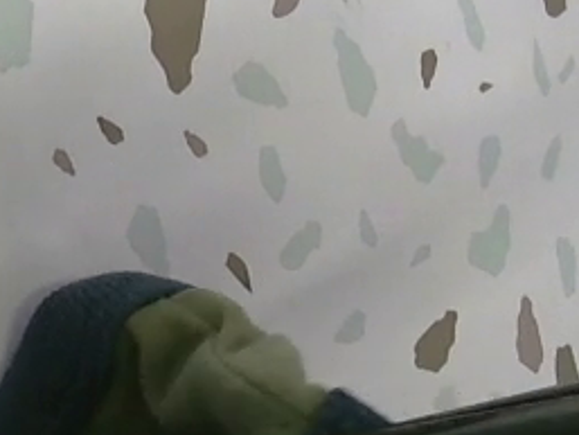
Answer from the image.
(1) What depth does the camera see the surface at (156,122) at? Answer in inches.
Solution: 6.5 in
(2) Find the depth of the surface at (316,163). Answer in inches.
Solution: 7.7 in
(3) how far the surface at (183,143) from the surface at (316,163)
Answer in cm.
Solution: 3.6 cm
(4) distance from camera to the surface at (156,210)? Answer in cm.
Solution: 16.4 cm
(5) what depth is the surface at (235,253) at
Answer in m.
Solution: 0.177 m
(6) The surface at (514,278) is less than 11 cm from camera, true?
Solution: nope
